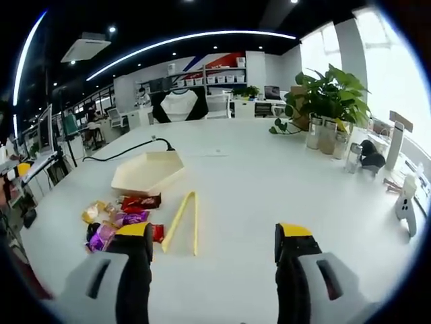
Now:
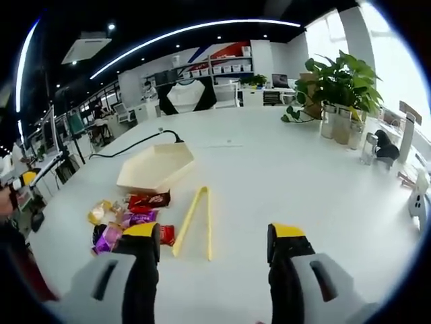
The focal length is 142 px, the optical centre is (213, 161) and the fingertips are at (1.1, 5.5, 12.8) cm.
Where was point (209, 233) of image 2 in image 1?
[195, 233]
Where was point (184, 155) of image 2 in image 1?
[175, 162]
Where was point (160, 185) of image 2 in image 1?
[152, 189]
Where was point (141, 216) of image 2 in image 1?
[134, 215]
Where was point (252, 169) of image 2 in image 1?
[238, 177]
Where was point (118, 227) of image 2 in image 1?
[111, 225]
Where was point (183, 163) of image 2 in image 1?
[174, 169]
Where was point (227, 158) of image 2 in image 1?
[216, 166]
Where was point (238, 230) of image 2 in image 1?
[223, 231]
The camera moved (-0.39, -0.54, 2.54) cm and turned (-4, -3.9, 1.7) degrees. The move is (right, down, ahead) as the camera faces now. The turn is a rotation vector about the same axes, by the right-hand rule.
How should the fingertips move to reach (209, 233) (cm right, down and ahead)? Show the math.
In image 1: (195, 233)
Lens distortion: small
Without the rotation = (195, 233) rotated by (4, 3.9, -1.7) degrees = (207, 221)
Disparity in y = 221 - 233 = -12 px
Pixels from centre = 221 - 161 = 60 px
Depth = (focal length * move down - pixels from centre * move ahead) / disparity = (142 * (-0.54) - 60 * 2.54) / (-12) = (-76.68 - 152.4) / (-12) = -229.08 / (-12) = 19.1 cm
Right of the camera: about -0.7 cm
Down from the camera: about 10.7 cm
Offset = (right, down, depth) - fingertips = (-0.7, 10.7, 19.1) - (1.1, 5.5, 12.8) = (-1.8, 5.2, 6.3) cm
Would closing now pinch that exact spot? no
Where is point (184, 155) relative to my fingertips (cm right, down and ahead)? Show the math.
In image 1: (175, 162)
Lens distortion: small
Without the rotation = (175, 162) rotated by (4, 3.9, -1.7) degrees = (185, 153)
Disparity in y = 153 - 155 = -2 px, too small to triangulate
Estimated depth: about 36.9 cm
Right of the camera: about -7.8 cm
Down from the camera: about -1.5 cm
Offset = (right, down, depth) - fingertips = (-7.8, -1.5, 36.9) - (1.1, 5.5, 12.8) = (-8.9, -7.0, 24.1) cm
Would closing now pinch that exact spot? no
